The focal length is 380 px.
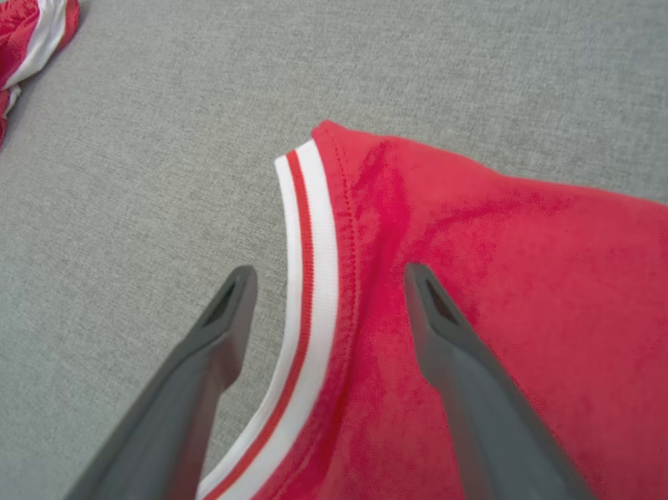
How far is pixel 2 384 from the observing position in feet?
0.679

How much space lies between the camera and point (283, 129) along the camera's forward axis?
7.30 inches

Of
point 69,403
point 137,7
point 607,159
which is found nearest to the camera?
point 607,159

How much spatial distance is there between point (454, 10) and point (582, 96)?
7.5 cm

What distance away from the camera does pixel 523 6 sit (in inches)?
6.76

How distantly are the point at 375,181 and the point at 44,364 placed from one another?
0.208 metres

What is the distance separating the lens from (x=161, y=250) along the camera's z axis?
0.188 meters

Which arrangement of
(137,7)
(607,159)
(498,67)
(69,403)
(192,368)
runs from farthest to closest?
1. (137,7)
2. (69,403)
3. (498,67)
4. (607,159)
5. (192,368)

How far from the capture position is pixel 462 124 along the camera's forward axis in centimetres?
16.0

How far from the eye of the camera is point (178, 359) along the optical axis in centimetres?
7.3

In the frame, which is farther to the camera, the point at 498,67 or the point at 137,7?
the point at 137,7

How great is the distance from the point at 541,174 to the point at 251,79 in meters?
0.151

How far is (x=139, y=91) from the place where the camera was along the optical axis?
0.752 ft

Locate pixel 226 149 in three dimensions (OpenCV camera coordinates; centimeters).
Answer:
(-5.6, -5.3, 19.3)

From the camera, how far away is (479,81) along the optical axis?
0.539 ft

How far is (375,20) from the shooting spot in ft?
0.631

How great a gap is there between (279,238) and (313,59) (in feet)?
0.328

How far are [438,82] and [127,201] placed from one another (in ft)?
0.569

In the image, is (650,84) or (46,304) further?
(46,304)

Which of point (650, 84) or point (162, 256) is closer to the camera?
point (650, 84)

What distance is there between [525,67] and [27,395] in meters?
0.302

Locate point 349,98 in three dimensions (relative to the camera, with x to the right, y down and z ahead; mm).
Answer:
(7, -73, 180)

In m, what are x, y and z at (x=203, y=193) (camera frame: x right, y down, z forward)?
(-0.067, -0.029, 0.189)
